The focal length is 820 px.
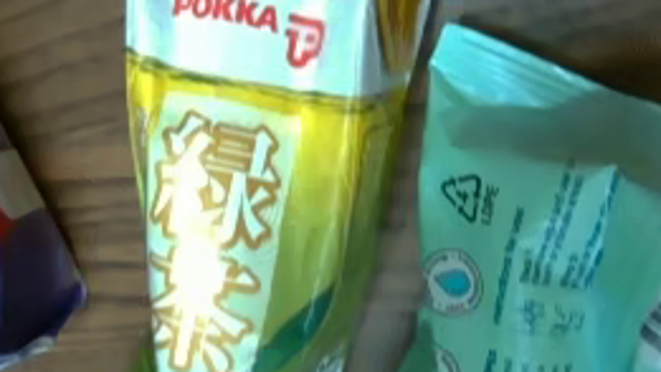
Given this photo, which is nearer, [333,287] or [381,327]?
[333,287]

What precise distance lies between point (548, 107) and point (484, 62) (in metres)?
0.014

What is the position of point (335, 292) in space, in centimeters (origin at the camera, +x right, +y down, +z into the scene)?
(0.0, 2.0, 15.3)

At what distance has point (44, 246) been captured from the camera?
0.638 ft

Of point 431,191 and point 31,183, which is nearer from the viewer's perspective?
point 431,191

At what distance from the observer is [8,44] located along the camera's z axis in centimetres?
20.0

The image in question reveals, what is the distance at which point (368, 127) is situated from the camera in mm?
147

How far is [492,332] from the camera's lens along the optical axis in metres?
0.159

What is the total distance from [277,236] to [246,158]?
1.5cm

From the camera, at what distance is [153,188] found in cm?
14.4

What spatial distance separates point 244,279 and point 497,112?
5.6cm

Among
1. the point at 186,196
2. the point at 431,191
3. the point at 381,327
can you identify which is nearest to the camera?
the point at 186,196

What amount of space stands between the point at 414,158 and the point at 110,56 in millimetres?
76

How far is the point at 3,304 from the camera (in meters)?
0.176

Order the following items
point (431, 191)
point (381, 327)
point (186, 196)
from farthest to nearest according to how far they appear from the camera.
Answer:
1. point (381, 327)
2. point (431, 191)
3. point (186, 196)

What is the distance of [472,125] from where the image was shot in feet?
0.514

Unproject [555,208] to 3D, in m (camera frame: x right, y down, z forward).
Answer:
(0.038, 0.004, 0.149)

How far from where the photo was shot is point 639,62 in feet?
0.556

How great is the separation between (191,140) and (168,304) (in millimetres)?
30

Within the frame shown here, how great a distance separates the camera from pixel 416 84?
17.7cm

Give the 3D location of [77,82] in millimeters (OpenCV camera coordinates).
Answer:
(-63, -26, 199)
